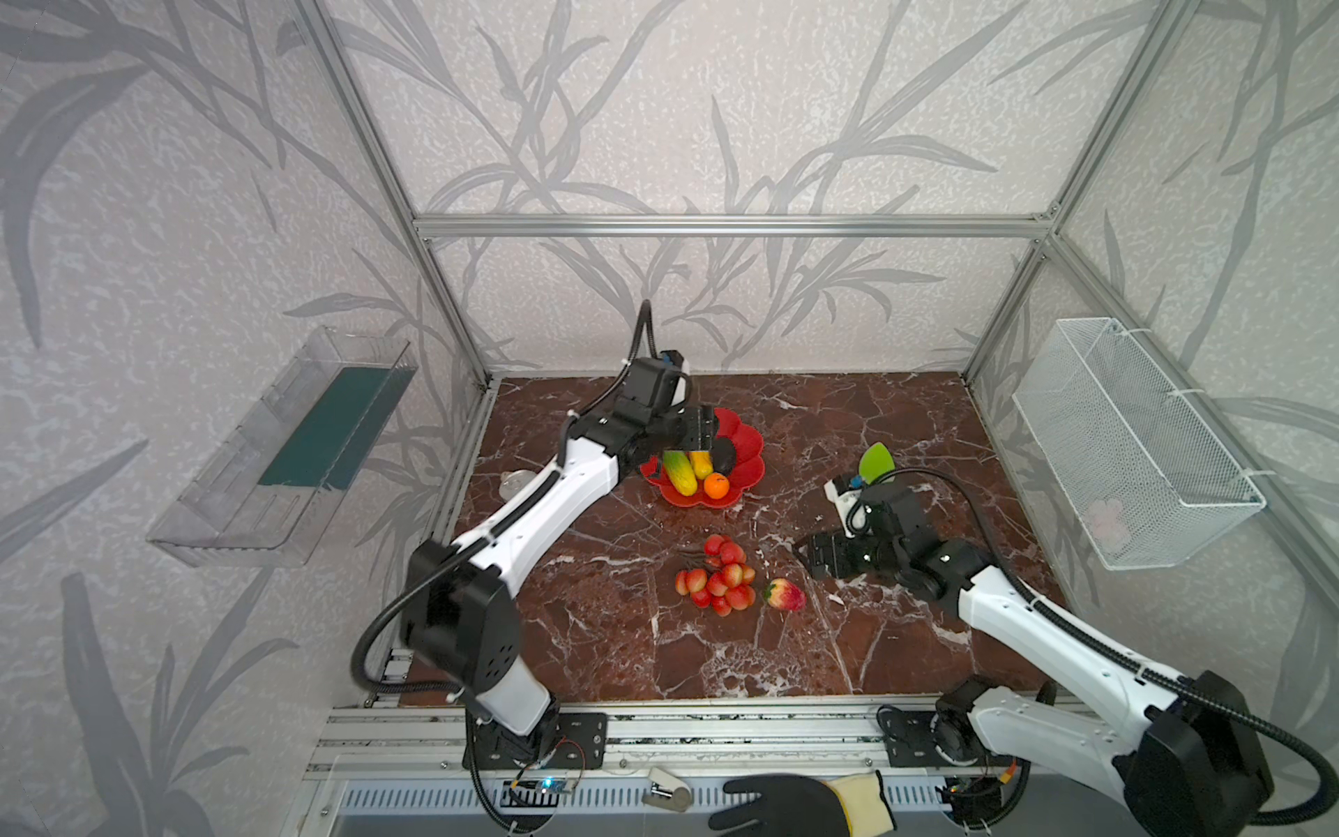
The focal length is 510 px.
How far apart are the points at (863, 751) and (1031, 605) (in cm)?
39.0
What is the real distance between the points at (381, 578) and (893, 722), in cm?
88.2
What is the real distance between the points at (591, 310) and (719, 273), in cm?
29.7
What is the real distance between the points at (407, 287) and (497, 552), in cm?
74.6
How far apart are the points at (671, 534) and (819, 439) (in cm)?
38.6
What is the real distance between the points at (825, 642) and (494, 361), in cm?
95.4
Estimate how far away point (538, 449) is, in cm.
110.4
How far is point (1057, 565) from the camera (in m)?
0.99
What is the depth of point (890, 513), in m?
0.64
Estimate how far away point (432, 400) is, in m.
1.07
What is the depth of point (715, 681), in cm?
81.3
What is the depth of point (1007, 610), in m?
0.52
